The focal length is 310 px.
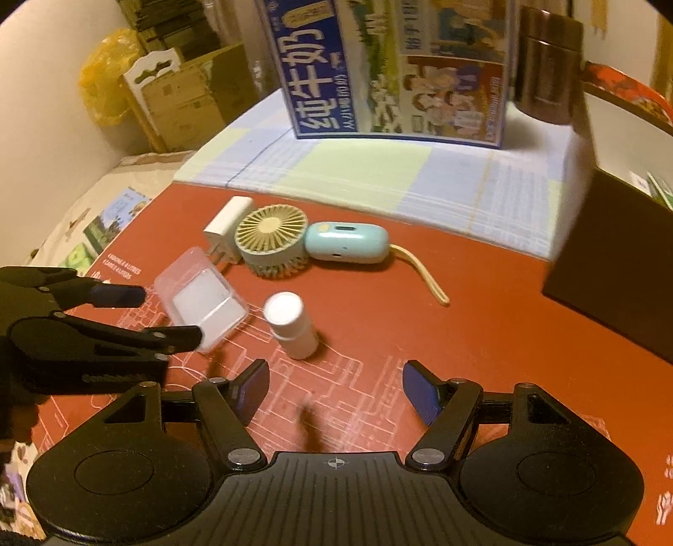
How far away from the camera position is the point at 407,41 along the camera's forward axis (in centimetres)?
25.0

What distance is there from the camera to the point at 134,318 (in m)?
0.266

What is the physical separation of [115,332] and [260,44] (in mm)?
1775

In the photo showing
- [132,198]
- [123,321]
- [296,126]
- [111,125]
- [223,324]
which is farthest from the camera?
[111,125]

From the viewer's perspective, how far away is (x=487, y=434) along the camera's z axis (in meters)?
0.155

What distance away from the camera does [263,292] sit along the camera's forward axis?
0.259 meters

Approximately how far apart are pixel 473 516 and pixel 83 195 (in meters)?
1.784

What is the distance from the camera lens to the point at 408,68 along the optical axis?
0.912 ft

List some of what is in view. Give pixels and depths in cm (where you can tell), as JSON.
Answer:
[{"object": "small white bottle", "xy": [290, 326], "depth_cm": 18.5}, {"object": "clear plastic box", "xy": [201, 300]}, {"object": "blue milk carton box", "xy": [400, 72], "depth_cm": 28.5}, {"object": "white charger", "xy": [227, 229], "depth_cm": 25.7}, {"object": "brown canister", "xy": [547, 63], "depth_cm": 29.3}, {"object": "teal handheld fan", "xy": [274, 240], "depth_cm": 24.6}]

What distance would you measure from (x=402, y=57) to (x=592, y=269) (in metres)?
0.281

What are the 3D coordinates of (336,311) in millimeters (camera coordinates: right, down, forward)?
(1, 15, 236)

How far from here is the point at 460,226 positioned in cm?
26.5

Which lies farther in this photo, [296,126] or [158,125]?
[158,125]

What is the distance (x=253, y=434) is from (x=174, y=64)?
160.2cm

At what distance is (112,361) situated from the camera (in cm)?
11.8

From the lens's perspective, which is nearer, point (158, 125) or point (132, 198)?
point (132, 198)

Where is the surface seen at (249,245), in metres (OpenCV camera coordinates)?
(-0.069, -0.037, 0.247)

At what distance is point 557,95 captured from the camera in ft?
1.060
